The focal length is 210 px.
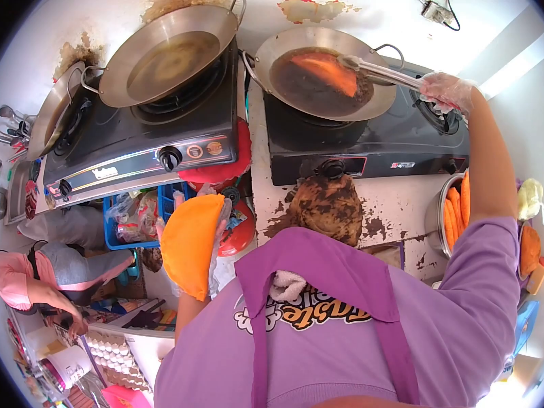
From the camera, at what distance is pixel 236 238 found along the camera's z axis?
35.45 inches

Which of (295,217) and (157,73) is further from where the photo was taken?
(295,217)

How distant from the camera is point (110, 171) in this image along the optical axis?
392mm

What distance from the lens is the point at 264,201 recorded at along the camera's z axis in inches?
20.90

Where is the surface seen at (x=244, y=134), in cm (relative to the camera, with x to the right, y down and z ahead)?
(-6.6, -16.1, 46.5)

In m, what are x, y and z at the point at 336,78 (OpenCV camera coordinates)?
(0.143, -0.293, 0.403)

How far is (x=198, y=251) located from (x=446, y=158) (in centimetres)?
70.8

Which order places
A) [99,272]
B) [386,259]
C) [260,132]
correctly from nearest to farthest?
[260,132] < [386,259] < [99,272]

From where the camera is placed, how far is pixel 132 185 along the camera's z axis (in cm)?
46.0

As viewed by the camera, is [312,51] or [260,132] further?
[260,132]

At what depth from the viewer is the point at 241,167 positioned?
46.2cm

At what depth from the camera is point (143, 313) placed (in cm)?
93.9

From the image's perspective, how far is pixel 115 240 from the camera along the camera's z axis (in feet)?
2.52

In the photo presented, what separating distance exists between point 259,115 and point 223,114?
21.2 cm

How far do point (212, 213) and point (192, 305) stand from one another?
0.583 ft

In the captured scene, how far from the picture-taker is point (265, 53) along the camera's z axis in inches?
14.78

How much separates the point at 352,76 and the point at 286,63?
0.16 metres

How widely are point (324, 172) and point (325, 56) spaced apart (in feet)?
1.01

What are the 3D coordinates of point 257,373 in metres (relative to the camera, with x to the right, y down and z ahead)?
(-0.015, 0.150, 0.140)

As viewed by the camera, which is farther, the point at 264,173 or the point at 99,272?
the point at 99,272

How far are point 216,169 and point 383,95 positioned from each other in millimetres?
421

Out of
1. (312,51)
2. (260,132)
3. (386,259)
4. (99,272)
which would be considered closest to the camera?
(312,51)

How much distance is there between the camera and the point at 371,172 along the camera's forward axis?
589mm
